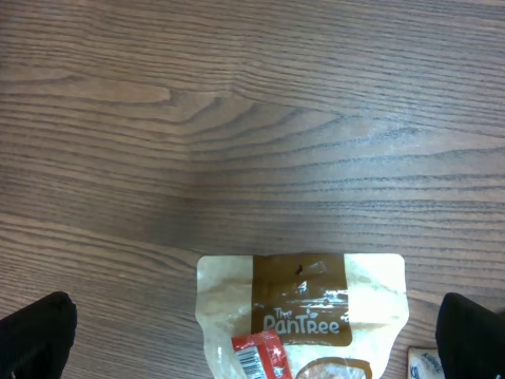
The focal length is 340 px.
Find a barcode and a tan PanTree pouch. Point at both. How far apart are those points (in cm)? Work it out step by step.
Barcode: pixel (247, 355), depth ~ 23.9 cm
Tan PanTree pouch: pixel (322, 297), depth ~ 24.8 cm
Gap in the image plane ~ 6.6 cm
Depth gap = 24.8 - 23.9 = 0.9 cm
Total distance = sqrt(gap in the image plane**2 + depth gap**2) = sqrt(6.6**2 + 0.9**2) = 6.7 cm
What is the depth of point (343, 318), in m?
0.24
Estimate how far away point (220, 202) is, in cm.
26.7
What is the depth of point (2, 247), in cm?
29.0
